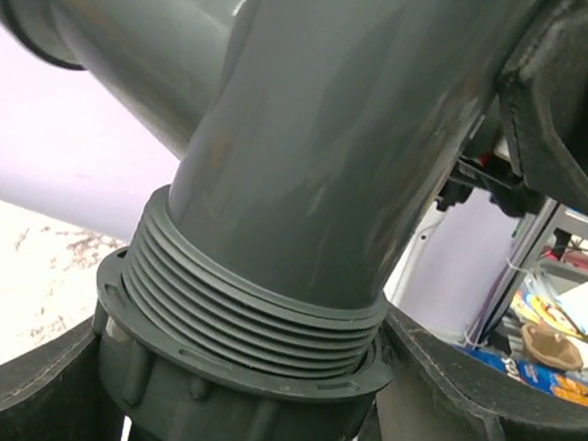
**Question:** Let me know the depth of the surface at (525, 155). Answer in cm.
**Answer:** 11.6 cm.

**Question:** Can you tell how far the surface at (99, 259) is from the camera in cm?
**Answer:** 84.9 cm.

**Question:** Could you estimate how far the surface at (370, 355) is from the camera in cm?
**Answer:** 10.9 cm.

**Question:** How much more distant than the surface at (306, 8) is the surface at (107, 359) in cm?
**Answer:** 2.1 cm.

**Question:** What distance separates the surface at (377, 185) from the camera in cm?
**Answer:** 8.7 cm.

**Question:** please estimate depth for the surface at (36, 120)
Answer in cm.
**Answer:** 89.7 cm.

